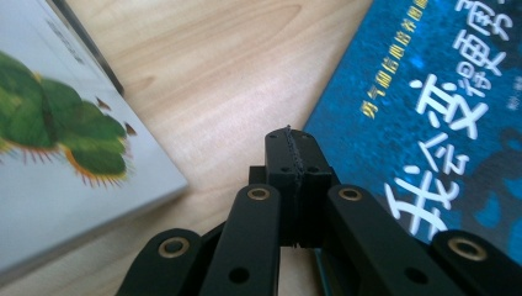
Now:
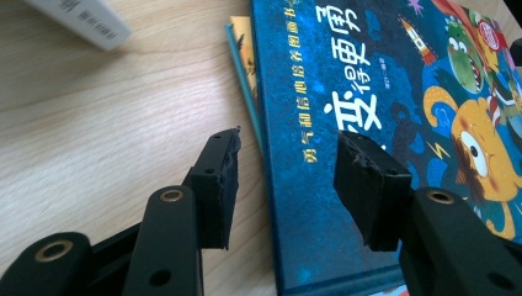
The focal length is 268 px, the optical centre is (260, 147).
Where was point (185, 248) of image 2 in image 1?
on the gripper
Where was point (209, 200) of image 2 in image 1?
on the gripper
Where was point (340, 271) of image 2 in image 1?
out of view
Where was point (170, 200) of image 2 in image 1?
on the gripper
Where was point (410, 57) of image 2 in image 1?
out of view
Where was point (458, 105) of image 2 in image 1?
out of view
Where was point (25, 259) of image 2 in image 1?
on the gripper
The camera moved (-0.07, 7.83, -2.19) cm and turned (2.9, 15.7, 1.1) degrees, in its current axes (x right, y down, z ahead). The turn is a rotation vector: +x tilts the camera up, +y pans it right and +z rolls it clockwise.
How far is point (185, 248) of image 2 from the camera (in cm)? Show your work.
Same point in image 1: it moves with the camera, so can't triangulate
Estimated depth ≈ 5.4 cm
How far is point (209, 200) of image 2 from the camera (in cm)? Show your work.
Same point in image 1: it moves with the camera, so can't triangulate
Estimated depth ≈ 7.5 cm
